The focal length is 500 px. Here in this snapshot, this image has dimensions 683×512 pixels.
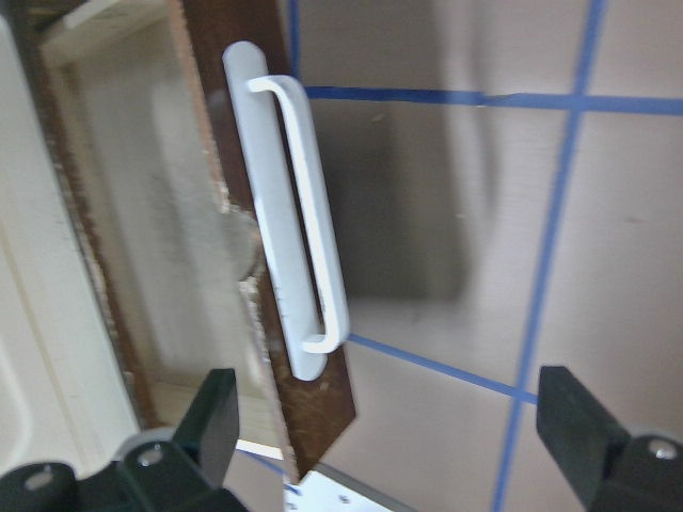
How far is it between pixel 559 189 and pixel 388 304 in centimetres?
18.6

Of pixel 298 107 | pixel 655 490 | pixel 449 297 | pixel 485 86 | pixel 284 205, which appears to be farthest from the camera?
pixel 449 297

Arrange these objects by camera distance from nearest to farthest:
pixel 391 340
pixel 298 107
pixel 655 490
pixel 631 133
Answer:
pixel 655 490
pixel 298 107
pixel 631 133
pixel 391 340

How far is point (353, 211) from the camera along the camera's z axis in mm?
457

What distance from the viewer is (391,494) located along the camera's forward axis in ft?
1.801

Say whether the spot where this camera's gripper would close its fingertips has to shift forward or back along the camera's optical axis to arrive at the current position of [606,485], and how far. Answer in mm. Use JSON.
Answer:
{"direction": "back", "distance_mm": 77}

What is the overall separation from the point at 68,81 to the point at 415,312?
324 mm

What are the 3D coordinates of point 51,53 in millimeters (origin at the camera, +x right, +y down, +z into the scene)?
(-195, -131, 325)

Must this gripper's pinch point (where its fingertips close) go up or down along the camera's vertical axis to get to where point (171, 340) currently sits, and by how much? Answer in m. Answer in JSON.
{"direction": "down", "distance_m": 0.029}

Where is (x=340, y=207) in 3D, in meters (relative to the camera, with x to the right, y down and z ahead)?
(-0.009, -0.043, 0.463)

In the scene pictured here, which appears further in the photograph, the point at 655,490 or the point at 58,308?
the point at 58,308

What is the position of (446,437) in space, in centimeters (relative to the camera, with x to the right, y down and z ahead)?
(9.3, 17.7, 48.1)

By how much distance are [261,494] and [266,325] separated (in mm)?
469

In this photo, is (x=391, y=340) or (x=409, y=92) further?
(x=391, y=340)

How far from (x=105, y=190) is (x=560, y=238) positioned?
32.8 cm

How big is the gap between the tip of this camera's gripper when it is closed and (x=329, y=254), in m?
0.132

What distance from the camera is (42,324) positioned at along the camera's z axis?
0.312m

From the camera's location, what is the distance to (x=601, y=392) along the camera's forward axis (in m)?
0.382

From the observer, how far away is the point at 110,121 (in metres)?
0.348

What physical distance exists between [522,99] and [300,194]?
17.2 cm

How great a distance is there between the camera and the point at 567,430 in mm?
124

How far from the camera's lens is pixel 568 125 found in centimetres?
33.5

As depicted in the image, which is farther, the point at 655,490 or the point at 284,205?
the point at 284,205

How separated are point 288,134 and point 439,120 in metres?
0.143

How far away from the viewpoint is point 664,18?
11.31 inches

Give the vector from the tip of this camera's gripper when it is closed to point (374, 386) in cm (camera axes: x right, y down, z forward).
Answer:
(1.3, 9.7, 35.1)

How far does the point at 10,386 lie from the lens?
0.991ft
